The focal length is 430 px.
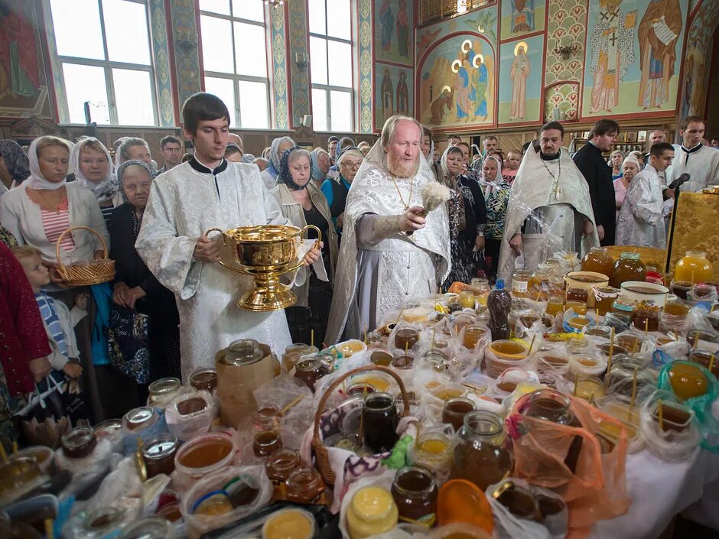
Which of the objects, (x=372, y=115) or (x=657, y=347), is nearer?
(x=657, y=347)

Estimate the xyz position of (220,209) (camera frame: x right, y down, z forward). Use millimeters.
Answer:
(-728, -317, 2270)

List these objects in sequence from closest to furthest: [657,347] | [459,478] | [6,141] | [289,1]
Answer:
[459,478] → [657,347] → [6,141] → [289,1]

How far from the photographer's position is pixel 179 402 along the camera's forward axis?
1385 mm

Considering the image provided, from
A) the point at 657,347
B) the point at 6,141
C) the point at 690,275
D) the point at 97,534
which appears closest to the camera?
the point at 97,534

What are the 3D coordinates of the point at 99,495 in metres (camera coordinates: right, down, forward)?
(-0.61, 0.53, 1.02)

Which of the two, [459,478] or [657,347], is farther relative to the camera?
[657,347]

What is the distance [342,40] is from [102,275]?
14.2 m

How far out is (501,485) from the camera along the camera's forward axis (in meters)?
1.01

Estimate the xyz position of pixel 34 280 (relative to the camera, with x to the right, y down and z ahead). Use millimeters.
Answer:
(-1787, 59, 2381)

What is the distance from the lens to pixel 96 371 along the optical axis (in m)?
2.93

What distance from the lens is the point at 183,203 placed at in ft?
7.24

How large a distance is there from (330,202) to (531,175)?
1.99 meters

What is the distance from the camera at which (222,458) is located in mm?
1185

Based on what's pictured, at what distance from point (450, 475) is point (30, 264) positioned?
2.45 meters

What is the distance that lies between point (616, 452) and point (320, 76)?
1477 centimetres

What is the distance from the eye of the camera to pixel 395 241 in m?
3.05

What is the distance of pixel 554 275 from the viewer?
256 centimetres

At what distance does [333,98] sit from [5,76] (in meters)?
8.76

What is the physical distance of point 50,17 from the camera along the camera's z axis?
9.32m

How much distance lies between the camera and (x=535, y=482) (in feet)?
3.45

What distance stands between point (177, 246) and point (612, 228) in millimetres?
4801
